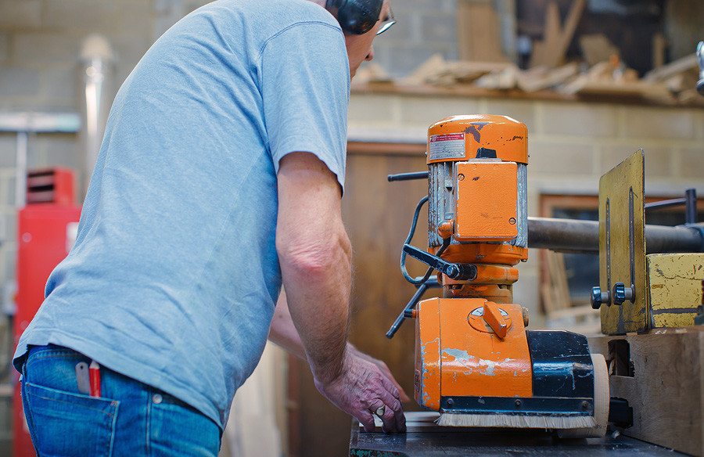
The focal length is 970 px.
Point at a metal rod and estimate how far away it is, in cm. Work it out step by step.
Pixel: (405, 309)
Endpoints: (387, 337), (425, 284)
Apparent span = sqrt((425 - 387)^2 + (337 - 284)^2) = 65 px
True span: about 9.5 cm
Distance from the camera = focal length * true span / apparent span = 970 * 9.5 / 65 = 141.8 cm
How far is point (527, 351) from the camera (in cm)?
124.6
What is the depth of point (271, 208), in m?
1.155
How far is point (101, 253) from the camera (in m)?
1.090
